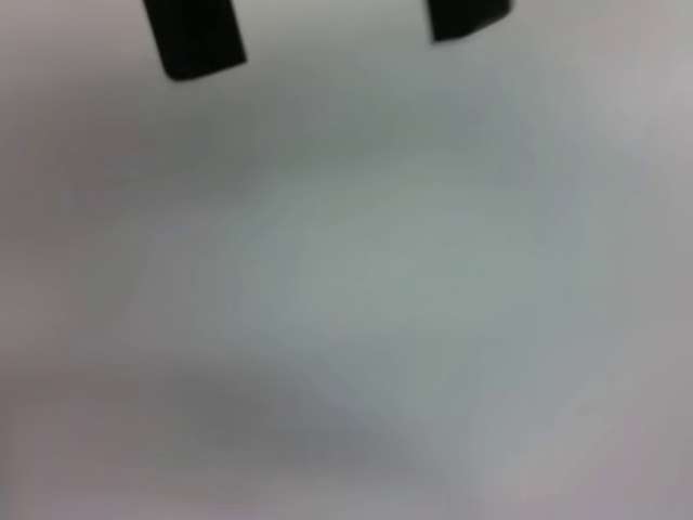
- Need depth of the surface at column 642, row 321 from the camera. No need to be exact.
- That's 24 cm.
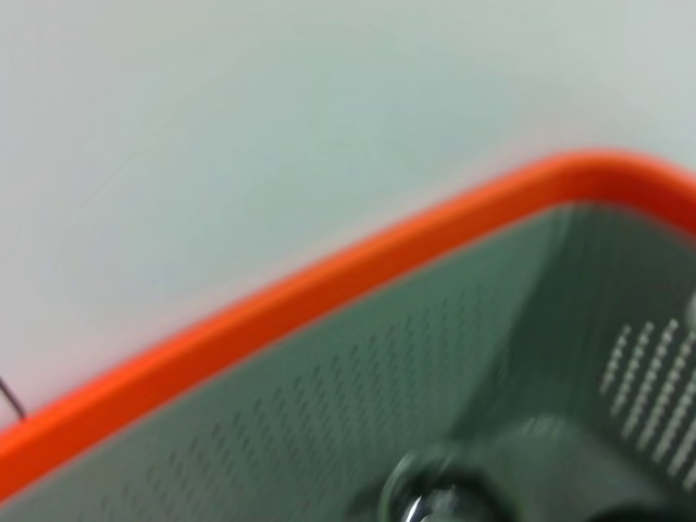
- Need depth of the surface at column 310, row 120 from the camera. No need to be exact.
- That's 24 cm.
